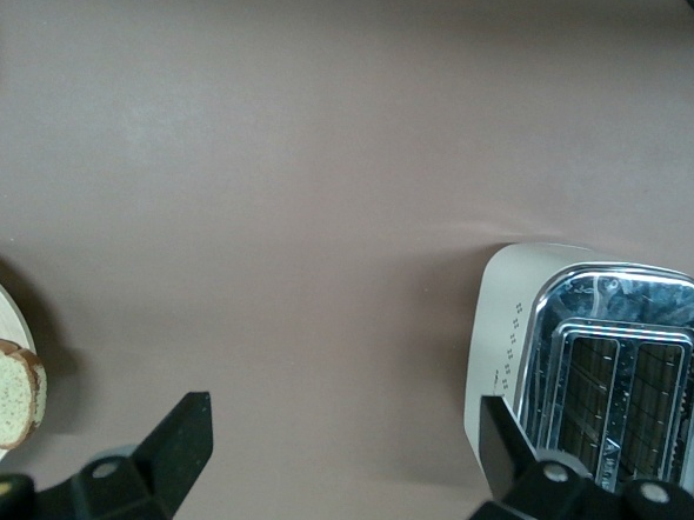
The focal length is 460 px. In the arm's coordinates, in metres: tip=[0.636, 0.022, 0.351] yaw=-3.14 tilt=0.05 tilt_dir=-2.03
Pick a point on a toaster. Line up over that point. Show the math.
Toaster: pixel (601, 361)
Where the gripper would land: (360, 270)
Error right in the image ≈ 0.197 m
Error up in the image ≈ -0.056 m
Image right, in the arm's axes = (cos(yaw), sin(yaw)) = (cos(-3.14), sin(-3.14)) = (-1.000, -0.002)
Image up, in the arm's axes = (-sin(yaw), cos(yaw)) = (0.002, -1.000)
Move = error right × image right + error up × image up = 0.197 × (-1.000, -0.002) + (-0.056) × (0.002, -1.000) = (-0.197, 0.056) m
Target = tip + move = (0.636, 0.022) + (-0.197, 0.056) = (0.439, 0.078) m
Length of the move = √((-0.197)² + 0.056²) = 0.205 m
Already lined up (within 0.02 m)? 0.205 ≥ 0.02, so no
